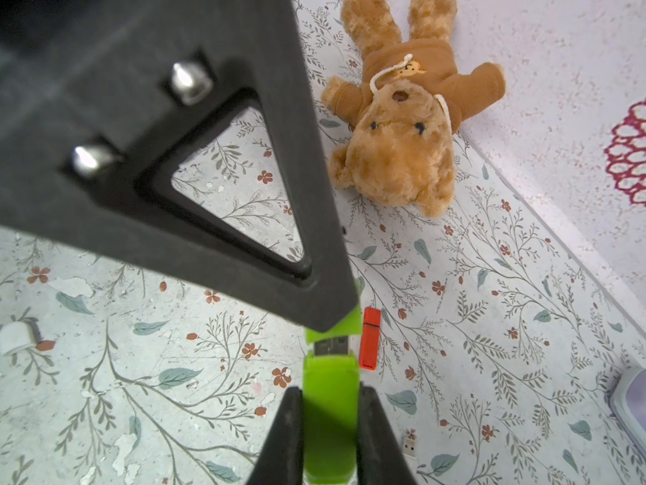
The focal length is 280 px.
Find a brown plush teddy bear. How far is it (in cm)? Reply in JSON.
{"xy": [406, 110], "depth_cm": 28.1}
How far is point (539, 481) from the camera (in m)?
0.285
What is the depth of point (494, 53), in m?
0.425
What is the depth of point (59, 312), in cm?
22.2
